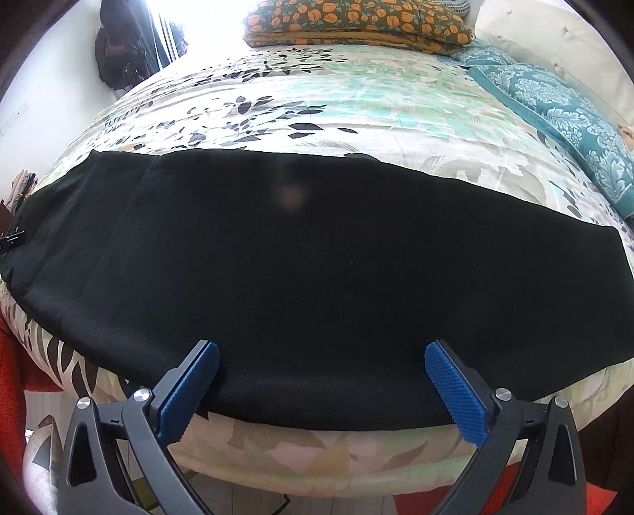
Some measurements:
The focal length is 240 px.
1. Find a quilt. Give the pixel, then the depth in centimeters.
column 396, row 91, 31 centimetres
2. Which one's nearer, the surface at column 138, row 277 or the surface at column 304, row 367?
surface at column 304, row 367
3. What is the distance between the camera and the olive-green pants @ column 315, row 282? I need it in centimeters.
not in view
